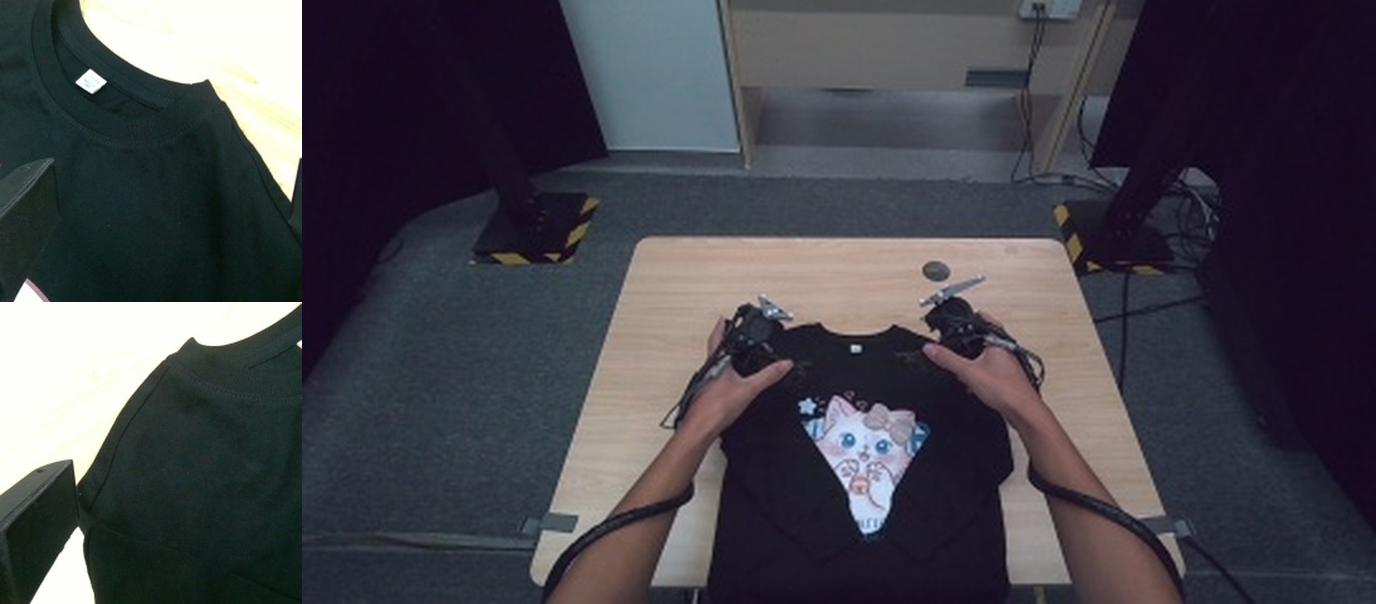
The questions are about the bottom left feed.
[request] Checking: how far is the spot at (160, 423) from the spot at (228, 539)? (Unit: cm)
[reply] About 7.1 centimeters.
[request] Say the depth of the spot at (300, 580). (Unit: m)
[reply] I'd estimate 0.115 meters.
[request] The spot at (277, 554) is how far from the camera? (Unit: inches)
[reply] Approximately 4.7 inches.
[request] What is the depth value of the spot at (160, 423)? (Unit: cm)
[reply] Around 15.4 centimeters.
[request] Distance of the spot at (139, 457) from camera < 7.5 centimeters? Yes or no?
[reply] no
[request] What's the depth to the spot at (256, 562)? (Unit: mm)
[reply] Roughly 120 millimeters from the viewpoint.
